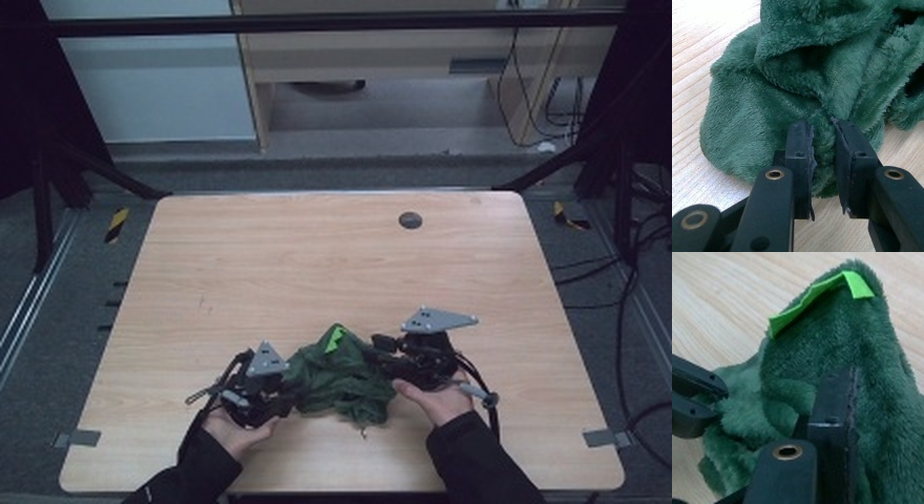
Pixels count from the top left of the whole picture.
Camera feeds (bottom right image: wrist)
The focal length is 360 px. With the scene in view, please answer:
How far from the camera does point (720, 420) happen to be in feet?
0.662

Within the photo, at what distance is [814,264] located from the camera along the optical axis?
0.339 m

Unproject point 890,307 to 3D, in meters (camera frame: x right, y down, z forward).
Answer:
(0.070, -0.054, 0.264)

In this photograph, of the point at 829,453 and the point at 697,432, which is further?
the point at 697,432

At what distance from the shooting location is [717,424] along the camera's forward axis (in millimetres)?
203

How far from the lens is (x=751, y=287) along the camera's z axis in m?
0.350

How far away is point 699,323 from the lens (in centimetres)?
33.8

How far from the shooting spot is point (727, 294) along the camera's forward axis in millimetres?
357

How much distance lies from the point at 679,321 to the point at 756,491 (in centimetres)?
31.4

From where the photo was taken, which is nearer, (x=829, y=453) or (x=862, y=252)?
(x=829, y=453)

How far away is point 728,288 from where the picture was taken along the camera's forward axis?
36.3cm

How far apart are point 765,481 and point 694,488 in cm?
17.4

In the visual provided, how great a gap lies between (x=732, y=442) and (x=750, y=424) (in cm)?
1.5

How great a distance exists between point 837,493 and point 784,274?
297mm

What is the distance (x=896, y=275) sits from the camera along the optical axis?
28.6cm

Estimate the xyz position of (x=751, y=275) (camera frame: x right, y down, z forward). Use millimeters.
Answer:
(-43, -101, 365)

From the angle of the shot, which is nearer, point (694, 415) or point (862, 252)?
point (694, 415)
